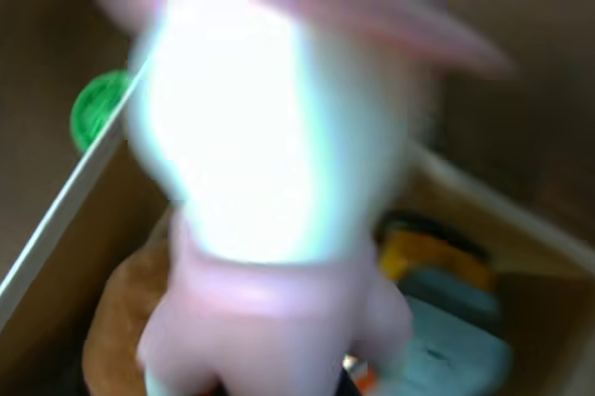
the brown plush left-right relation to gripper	Left.
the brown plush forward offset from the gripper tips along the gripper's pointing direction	75 mm.
